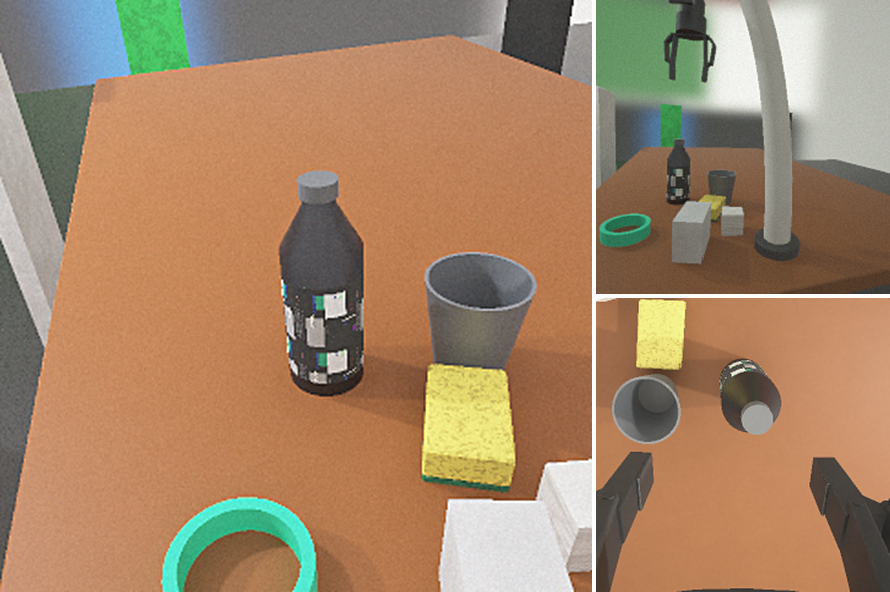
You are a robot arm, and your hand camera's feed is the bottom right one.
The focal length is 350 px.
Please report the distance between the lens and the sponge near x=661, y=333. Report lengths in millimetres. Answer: ~437 millimetres.
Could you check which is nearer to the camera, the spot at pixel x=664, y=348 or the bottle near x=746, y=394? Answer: The bottle near x=746, y=394.
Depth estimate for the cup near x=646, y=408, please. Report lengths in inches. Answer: ~19.8 inches.
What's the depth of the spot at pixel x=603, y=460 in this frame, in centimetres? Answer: ~53.4 centimetres.
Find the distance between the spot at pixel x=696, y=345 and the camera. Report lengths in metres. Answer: ~0.479 metres.
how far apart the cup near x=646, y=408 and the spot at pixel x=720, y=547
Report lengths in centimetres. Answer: ~28.1 centimetres.
